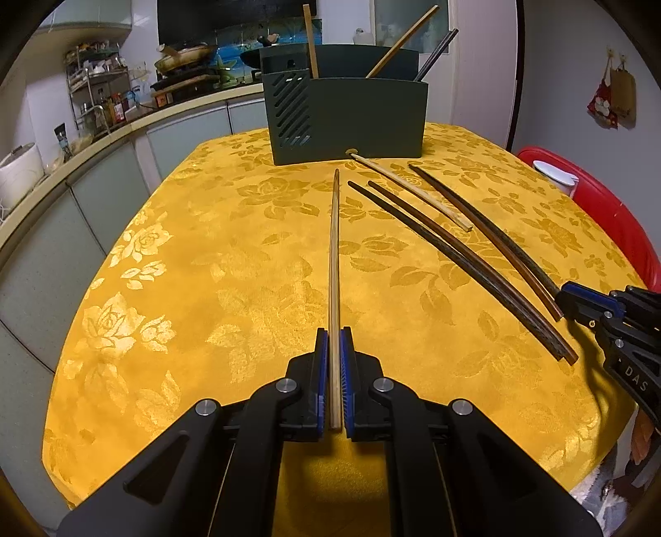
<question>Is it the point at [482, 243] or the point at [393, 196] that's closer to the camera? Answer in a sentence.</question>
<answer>Checking the point at [482, 243] against the point at [393, 196], the one with less depth is the point at [482, 243].</answer>
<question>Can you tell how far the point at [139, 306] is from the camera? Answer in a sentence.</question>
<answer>From the lens, the point at [139, 306] is about 151 millimetres away.</answer>
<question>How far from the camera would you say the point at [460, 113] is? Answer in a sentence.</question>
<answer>The image puts the point at [460, 113] at a depth of 664 millimetres.</answer>
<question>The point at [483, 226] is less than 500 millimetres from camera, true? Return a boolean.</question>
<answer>true</answer>
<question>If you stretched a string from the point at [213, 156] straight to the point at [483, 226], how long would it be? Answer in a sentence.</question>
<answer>The segment joining the point at [213, 156] and the point at [483, 226] has a length of 424 millimetres.</answer>
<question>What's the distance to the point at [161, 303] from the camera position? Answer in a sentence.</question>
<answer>The distance from the camera to the point at [161, 303] is 152 millimetres.</answer>
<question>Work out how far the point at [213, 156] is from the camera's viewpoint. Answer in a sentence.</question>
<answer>In camera coordinates, the point at [213, 156] has a depth of 381 millimetres.</answer>
